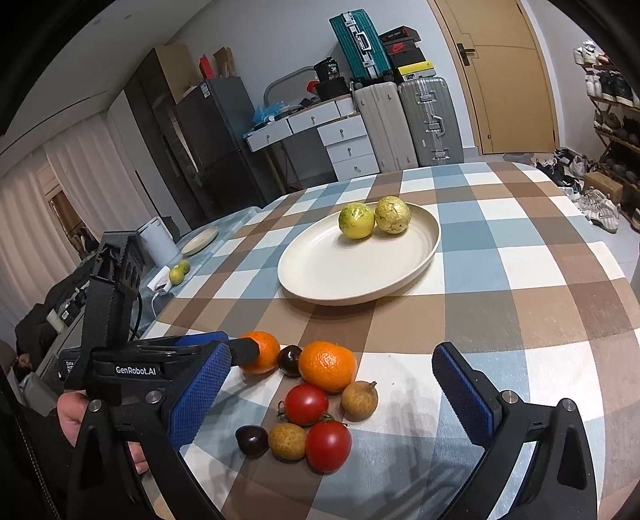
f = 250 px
- the dark cherry @ 290,360 camera range: 0.20 metres
- measured depth of the surface at 509,241: 0.23 metres
- the surface at 269,180 depth (from camera): 2.27 metres
- camera range gap the surface at 464,99 over the surface at 511,425: 1.55 metres
